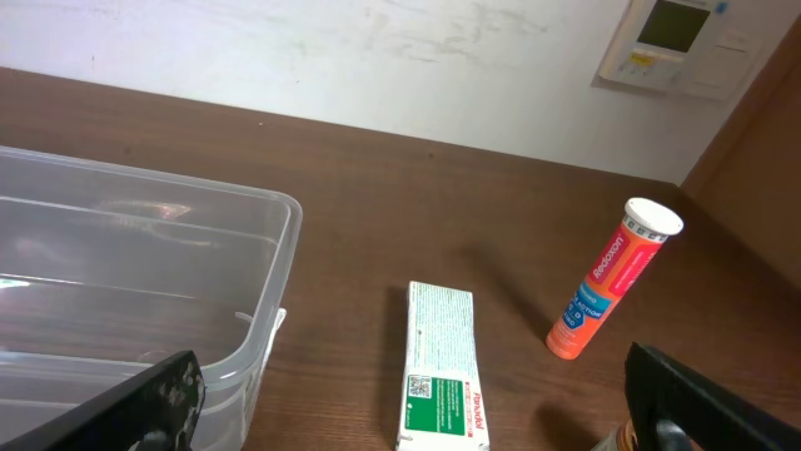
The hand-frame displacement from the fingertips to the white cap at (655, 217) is 15.9 cm to the right, 2.9 cm down and 15.8 cm forward.
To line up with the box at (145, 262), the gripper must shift left.
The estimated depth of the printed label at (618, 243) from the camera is 26.3 cm.
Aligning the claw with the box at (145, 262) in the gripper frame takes 17.6 cm to the left and 6.9 cm down.
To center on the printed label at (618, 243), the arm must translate right.
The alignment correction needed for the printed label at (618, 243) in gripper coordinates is 14.4 cm to the right and 5.0 cm down.
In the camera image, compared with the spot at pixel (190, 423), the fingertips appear higher.
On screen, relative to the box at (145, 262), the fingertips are lower.
